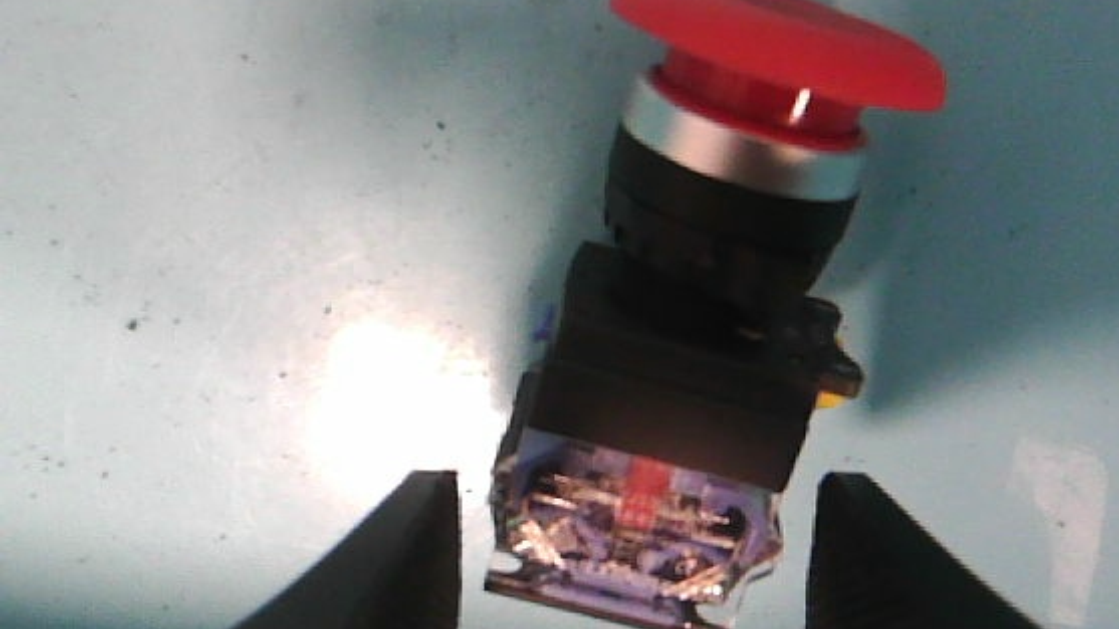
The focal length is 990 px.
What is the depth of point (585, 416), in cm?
11.9
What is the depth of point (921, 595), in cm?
8.6
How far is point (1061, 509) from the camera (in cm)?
15.6
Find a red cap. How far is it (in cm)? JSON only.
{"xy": [770, 61], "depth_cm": 10.2}
